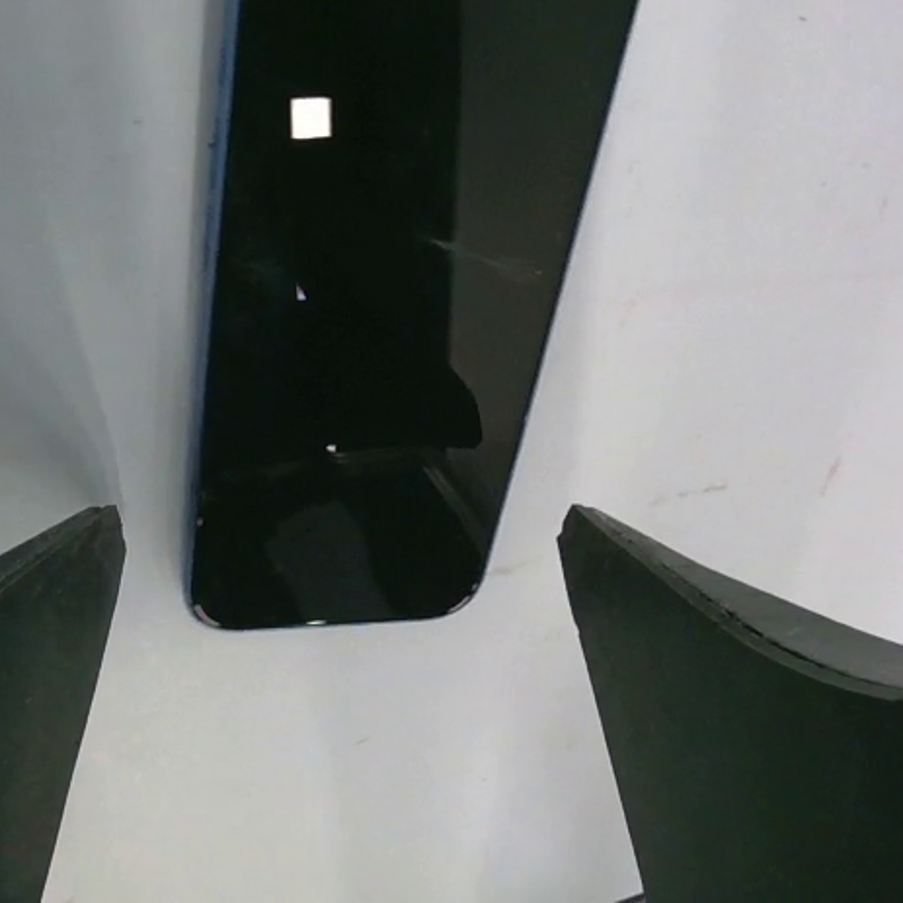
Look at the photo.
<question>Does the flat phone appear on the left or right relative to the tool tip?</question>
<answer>Right.</answer>
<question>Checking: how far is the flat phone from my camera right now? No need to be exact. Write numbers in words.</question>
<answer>Fifteen centimetres.</answer>
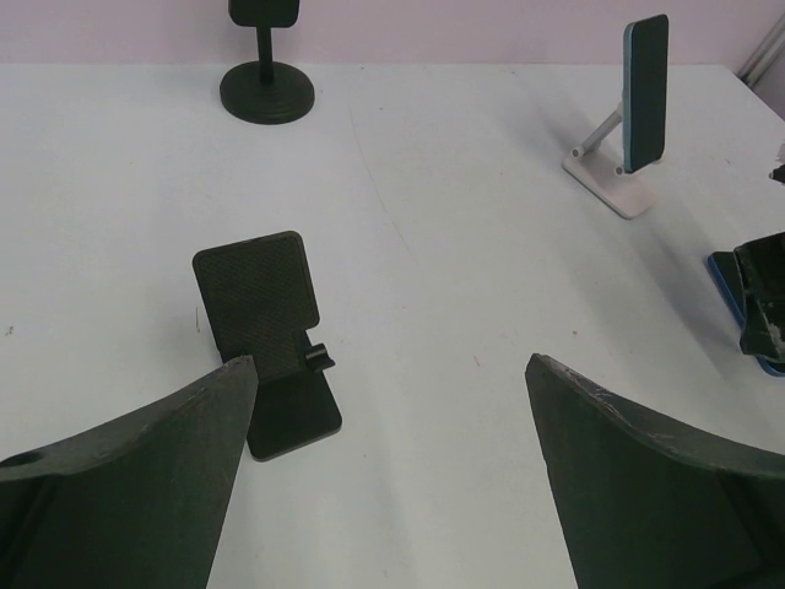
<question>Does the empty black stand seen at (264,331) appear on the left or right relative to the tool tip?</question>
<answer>Left.</answer>
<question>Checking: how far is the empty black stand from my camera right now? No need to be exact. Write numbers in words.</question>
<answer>Thirty-one centimetres.</answer>
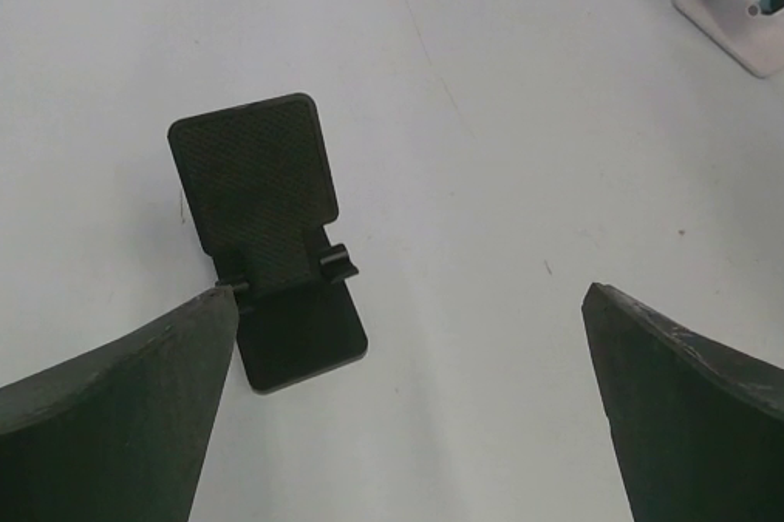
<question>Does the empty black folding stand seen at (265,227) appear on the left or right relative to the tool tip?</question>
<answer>Left.</answer>
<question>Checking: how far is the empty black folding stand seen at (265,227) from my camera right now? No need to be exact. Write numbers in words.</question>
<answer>Thirty centimetres.</answer>
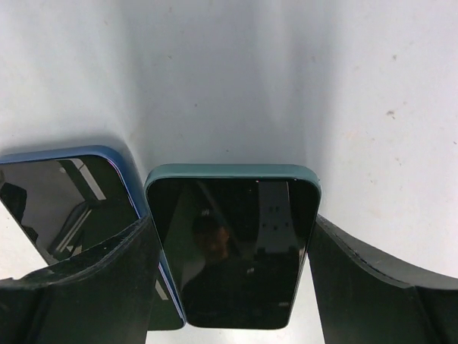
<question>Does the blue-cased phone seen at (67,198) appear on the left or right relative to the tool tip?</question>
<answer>Left.</answer>
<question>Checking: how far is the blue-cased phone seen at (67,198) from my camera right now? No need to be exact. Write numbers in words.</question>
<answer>Fifteen centimetres.</answer>
